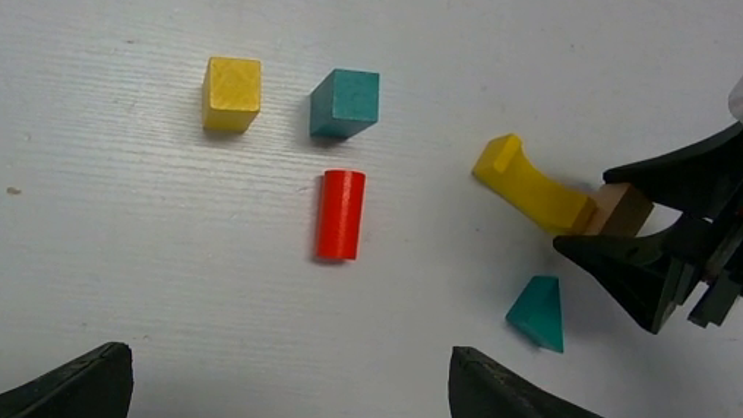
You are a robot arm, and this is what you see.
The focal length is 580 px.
Going by the image alone, is the yellow block at (555, 206) on the right or the left of the red cylinder?
Right.
Based on the image, should the gripper go left or right to approach the teal block at (342, 101)?
Right.
Which vertical direction in the image is the teal block at (342, 101) from the red cylinder? Answer up or down.
Up.
